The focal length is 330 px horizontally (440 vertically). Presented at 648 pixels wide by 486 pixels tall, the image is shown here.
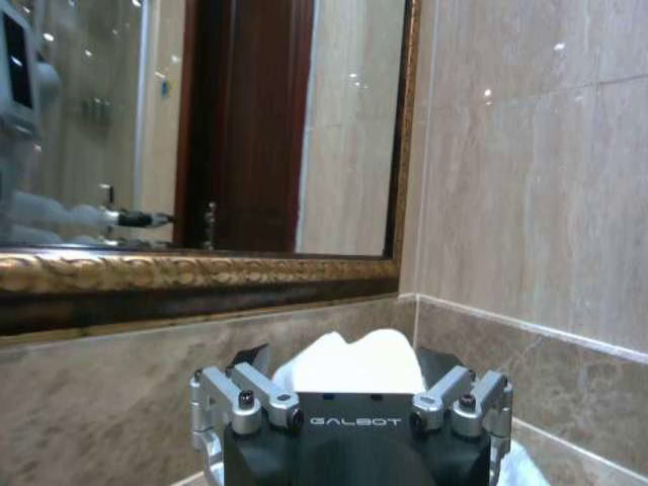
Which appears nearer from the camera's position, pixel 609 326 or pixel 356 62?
pixel 609 326

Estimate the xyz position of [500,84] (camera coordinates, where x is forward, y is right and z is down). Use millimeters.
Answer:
(593, 311, -218)

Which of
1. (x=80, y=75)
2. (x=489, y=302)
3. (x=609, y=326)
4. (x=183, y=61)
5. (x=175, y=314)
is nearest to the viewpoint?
(x=175, y=314)

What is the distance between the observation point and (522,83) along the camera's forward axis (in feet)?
1.867

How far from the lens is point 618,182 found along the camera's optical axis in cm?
47.8

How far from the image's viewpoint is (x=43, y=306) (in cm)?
23.6

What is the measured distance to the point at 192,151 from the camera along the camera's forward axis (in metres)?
1.372

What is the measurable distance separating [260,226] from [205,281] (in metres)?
0.873

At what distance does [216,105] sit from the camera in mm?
1408

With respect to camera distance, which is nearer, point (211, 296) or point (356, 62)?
point (211, 296)

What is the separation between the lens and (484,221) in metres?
0.598

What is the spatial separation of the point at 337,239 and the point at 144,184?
4.105ft

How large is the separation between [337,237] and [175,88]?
1071 mm

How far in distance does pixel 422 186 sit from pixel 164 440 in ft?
1.815

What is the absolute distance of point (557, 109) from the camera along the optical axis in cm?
53.3

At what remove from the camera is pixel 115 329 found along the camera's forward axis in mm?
276

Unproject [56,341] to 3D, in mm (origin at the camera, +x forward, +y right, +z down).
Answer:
(248, -203, 54)

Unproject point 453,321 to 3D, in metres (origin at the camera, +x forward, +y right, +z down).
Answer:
(0.614, 0.233, 0.104)

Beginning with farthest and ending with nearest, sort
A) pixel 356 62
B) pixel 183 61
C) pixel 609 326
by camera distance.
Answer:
pixel 183 61, pixel 356 62, pixel 609 326

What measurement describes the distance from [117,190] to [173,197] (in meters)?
0.494

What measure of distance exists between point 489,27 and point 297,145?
496mm

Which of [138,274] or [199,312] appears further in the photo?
[199,312]

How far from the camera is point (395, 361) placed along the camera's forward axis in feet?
1.008
